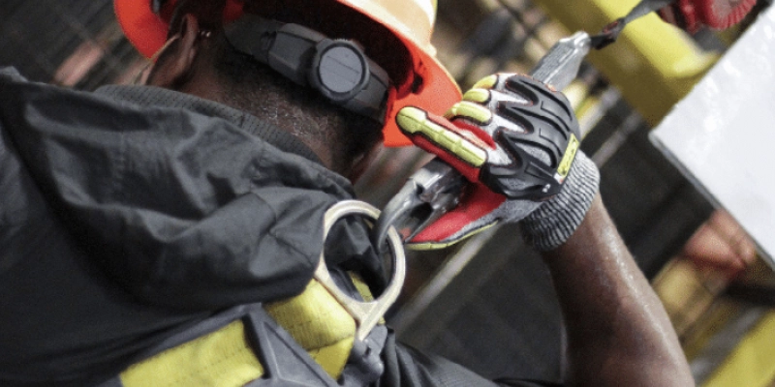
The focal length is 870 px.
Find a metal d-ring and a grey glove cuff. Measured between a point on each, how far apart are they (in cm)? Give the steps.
Metal d-ring: at (392, 288), depth ≈ 57.0 cm
Grey glove cuff: at (563, 208), depth ≈ 76.6 cm
Offset in the image plane ≈ 15.9 cm
Depth offset = 76.6 − 57.0 = 19.6 cm
Total distance = √(offset in the image plane² + depth offset²) = √(15.9² + 19.6²) = 25.2 cm
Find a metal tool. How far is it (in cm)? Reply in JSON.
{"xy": [446, 178], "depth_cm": 64.6}
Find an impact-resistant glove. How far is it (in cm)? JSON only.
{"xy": [509, 161], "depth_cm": 65.3}
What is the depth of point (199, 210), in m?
0.499
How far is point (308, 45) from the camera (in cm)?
63.4
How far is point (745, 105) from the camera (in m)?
0.797
